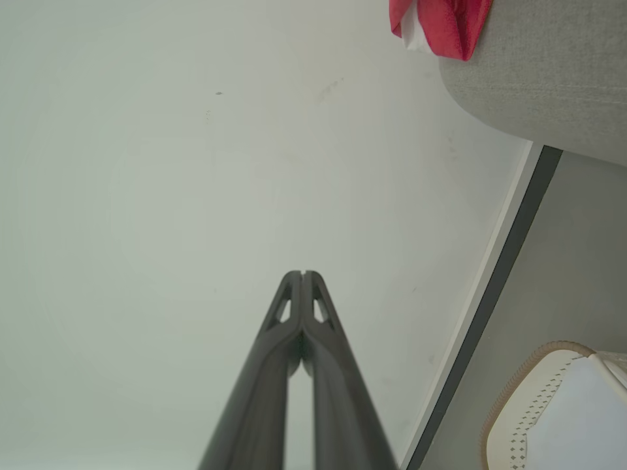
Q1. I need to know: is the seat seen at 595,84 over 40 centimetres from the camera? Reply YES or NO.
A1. NO

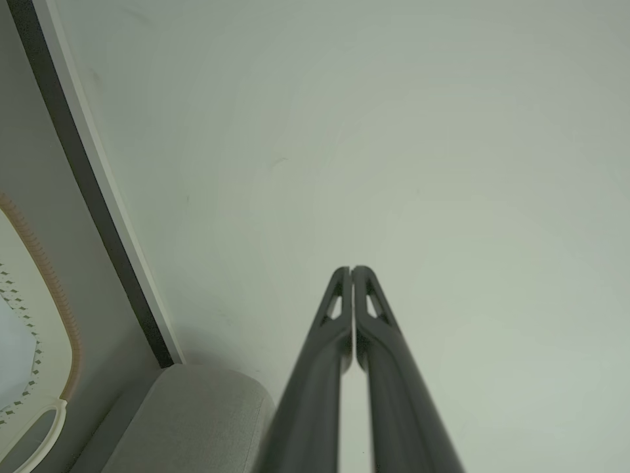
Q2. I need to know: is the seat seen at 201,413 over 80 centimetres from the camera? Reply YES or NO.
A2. NO

